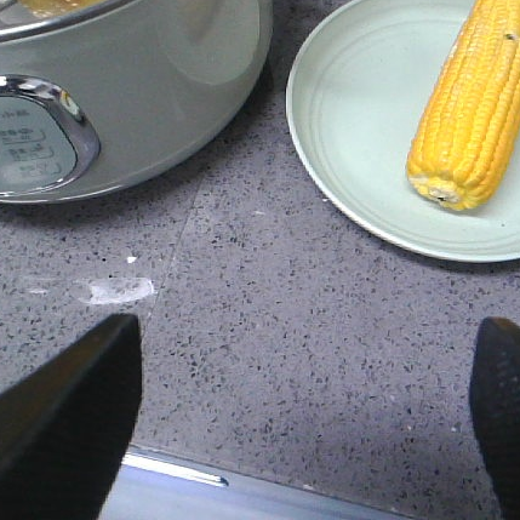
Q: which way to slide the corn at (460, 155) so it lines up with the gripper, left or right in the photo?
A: left
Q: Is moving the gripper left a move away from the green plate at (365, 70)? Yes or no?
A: yes
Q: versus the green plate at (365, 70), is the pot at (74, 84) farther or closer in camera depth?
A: closer
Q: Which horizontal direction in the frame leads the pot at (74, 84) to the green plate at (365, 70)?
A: right
